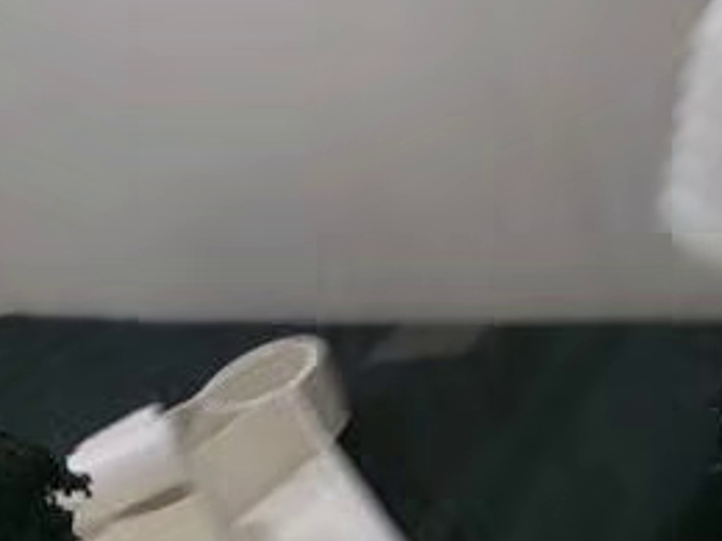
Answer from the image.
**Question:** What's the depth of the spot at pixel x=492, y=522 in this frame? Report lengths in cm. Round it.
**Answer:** Maybe 43 cm.

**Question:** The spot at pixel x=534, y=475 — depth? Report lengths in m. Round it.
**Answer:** 0.44 m from the camera.

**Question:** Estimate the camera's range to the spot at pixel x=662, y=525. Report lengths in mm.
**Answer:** The camera is 387 mm from the spot at pixel x=662, y=525.

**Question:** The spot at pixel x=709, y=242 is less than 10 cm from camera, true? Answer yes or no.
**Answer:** no

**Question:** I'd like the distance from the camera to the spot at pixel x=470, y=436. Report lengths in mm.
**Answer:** Estimated at 491 mm.

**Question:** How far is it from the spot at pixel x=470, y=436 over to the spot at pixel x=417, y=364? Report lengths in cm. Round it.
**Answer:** 9 cm or so.

